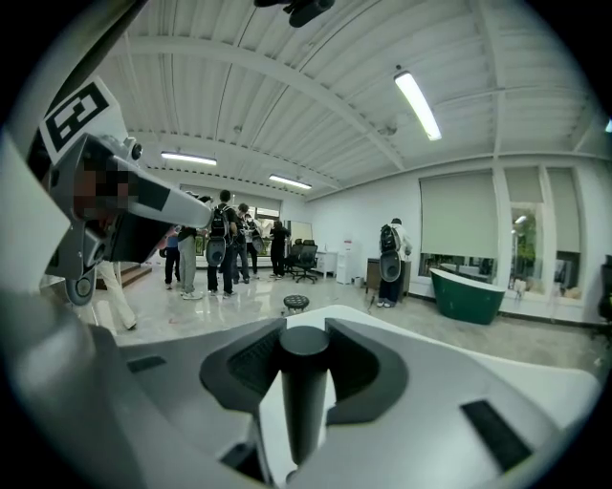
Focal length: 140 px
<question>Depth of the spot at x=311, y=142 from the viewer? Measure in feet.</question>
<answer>8.0 feet</answer>
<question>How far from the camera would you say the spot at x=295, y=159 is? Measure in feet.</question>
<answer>10.1 feet</answer>
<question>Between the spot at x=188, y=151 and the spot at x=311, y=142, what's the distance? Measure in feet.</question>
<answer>9.0 feet</answer>
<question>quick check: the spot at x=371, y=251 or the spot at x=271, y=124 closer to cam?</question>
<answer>the spot at x=271, y=124</answer>
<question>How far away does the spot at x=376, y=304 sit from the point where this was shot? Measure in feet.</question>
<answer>7.6 feet</answer>
